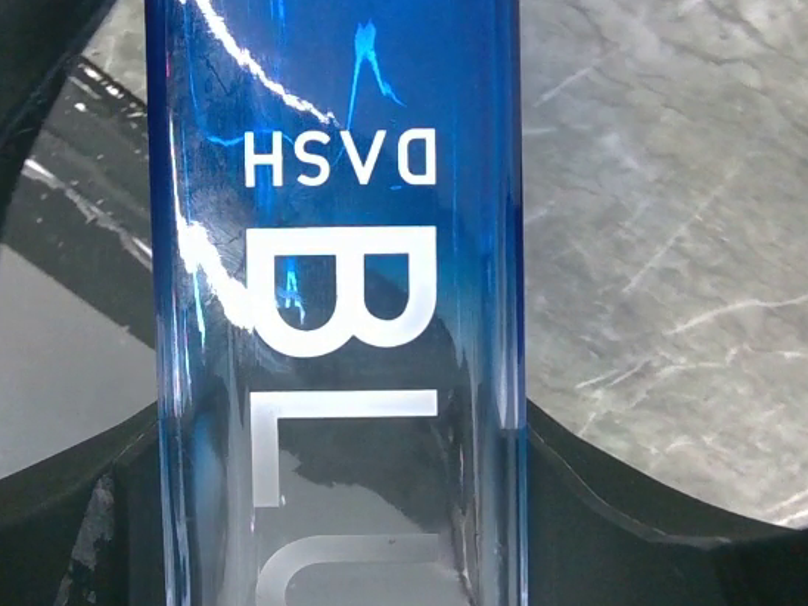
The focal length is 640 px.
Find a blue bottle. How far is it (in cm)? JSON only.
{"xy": [336, 136], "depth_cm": 9.8}
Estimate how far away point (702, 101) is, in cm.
29.3
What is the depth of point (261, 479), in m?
0.100
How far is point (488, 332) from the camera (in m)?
0.099
